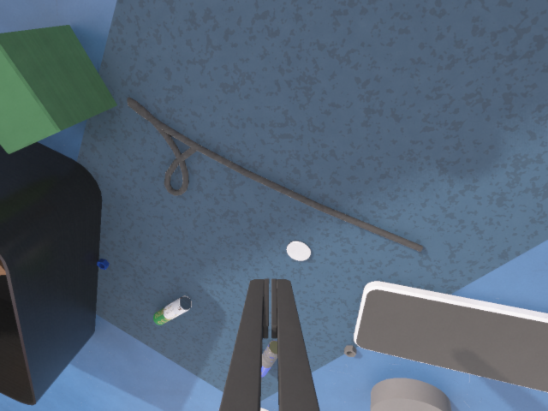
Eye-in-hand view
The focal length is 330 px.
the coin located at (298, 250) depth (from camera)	25cm
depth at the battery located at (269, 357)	32cm
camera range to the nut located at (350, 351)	30cm
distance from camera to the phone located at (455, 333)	25cm
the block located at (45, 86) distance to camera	18cm
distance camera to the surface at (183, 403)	46cm
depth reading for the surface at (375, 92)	18cm
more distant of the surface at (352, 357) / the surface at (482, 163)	the surface at (352, 357)
